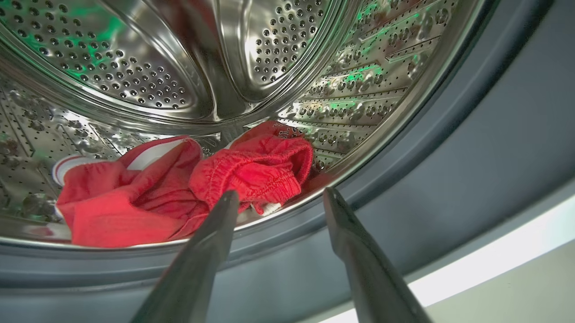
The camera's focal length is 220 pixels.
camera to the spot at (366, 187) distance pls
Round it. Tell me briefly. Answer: Roughly 14 centimeters from the viewpoint.
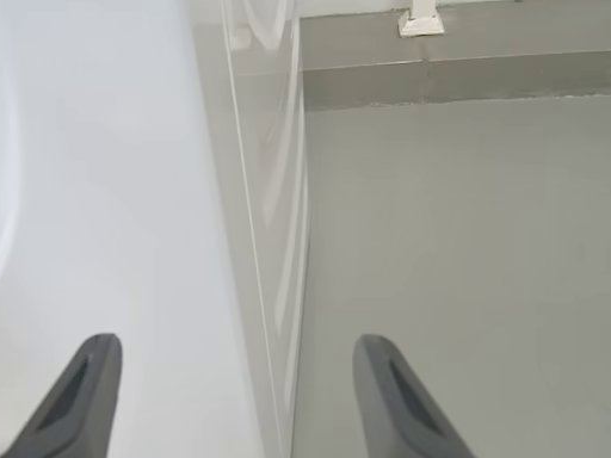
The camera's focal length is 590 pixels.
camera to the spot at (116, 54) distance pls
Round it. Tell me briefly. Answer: Roughly 18 centimeters from the viewpoint.
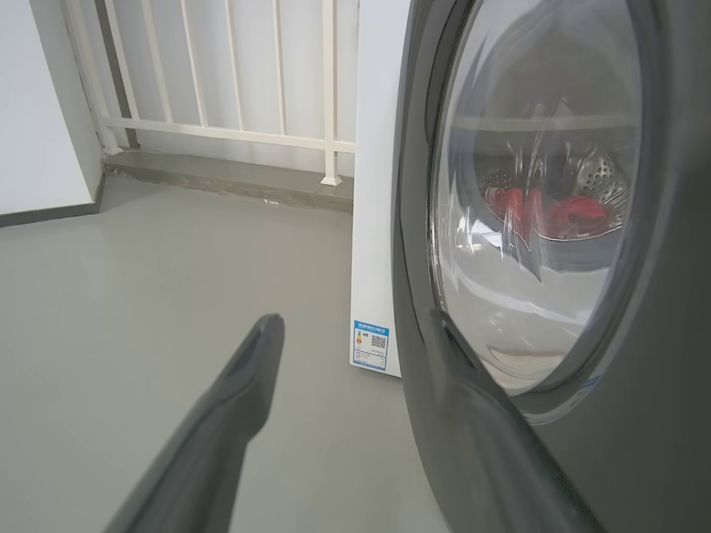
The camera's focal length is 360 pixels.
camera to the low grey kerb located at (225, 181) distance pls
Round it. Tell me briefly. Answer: Roughly 143 centimeters from the viewpoint.
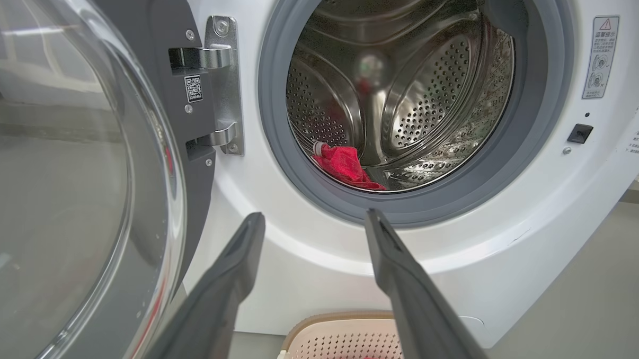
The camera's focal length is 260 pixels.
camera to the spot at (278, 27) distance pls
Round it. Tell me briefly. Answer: Roughly 22 centimeters from the viewpoint.
